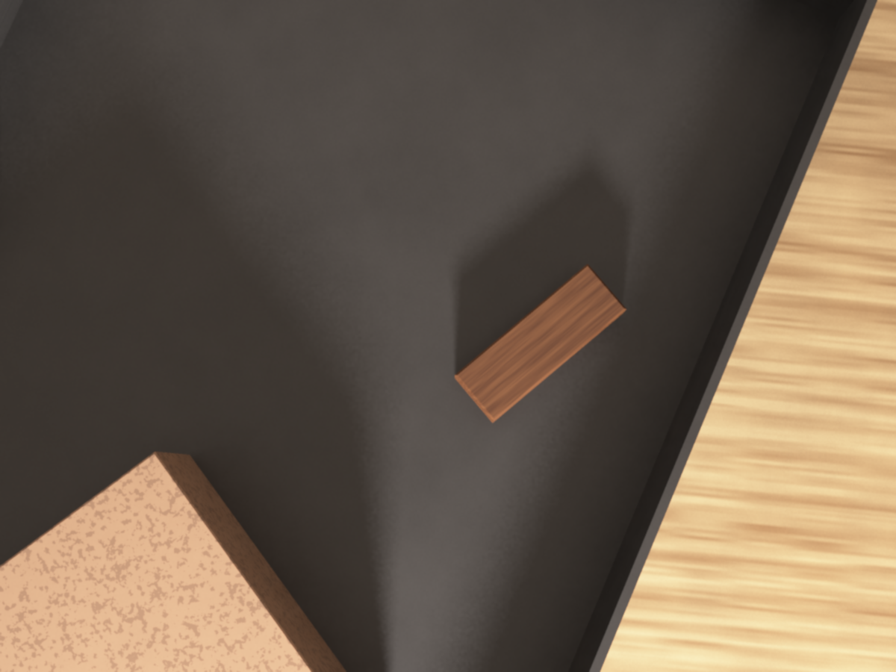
Input: Quick one: depth of the spot at (199, 142)? Answer in a sentence.
Output: The range from the camera to the spot at (199, 142) is 72.4 cm.
Input: depth of the block at (540, 343)
Answer in a sentence.
Output: The depth at the block at (540, 343) is 68.7 cm.
Input: Depth reading at the spot at (378, 207)? Answer in a sentence.
Output: Seen from the camera, the spot at (378, 207) lies at a depth of 72.0 cm.
Input: Please tell me the depth of the spot at (25, 39) as seen from the camera. Answer in a sentence.
Output: The range from the camera to the spot at (25, 39) is 73.1 cm.
Input: Is the spot at (525, 76) less than 40 cm away from where the picture was taken? Yes or no?
Output: No.
Input: What's the distance from my viewpoint to the spot at (72, 295)? Answer in a sentence.
Output: From the lens, the spot at (72, 295) is about 71.7 cm away.
Input: What is the distance between the spot at (408, 520) and the block at (540, 343), measured point to point? Answer in a sentence.
Output: distance from the spot at (408, 520) to the block at (540, 343) is roughly 11.0 cm
Input: depth of the spot at (408, 520)
Answer in a sentence.
Output: Measured from the camera, the spot at (408, 520) is 70.4 cm away.
